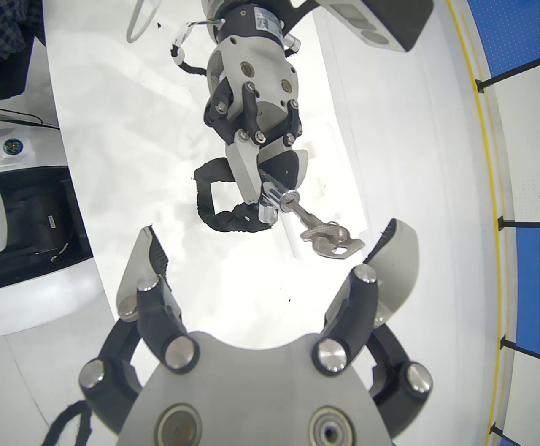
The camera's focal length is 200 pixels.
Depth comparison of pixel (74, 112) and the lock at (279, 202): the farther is pixel (74, 112).
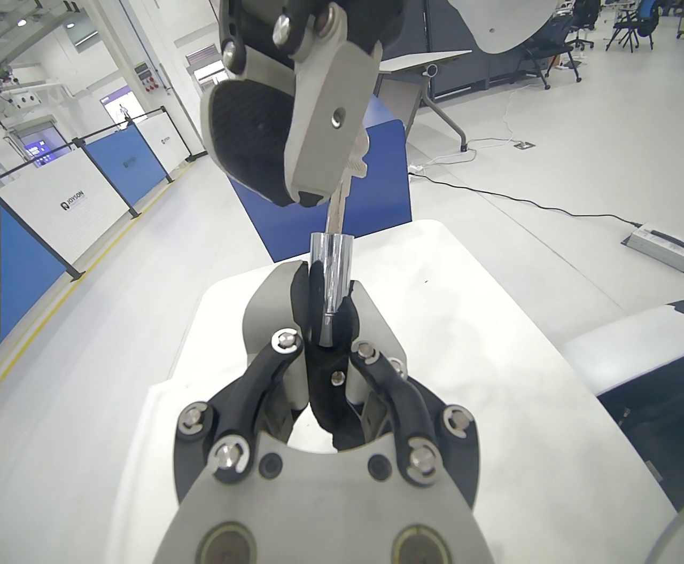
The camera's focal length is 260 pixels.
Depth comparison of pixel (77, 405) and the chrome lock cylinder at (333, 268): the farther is pixel (77, 405).
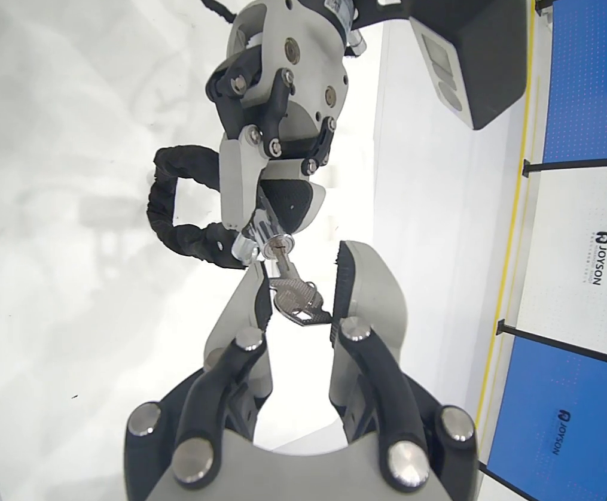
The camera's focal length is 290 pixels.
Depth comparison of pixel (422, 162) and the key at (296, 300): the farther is pixel (422, 162).
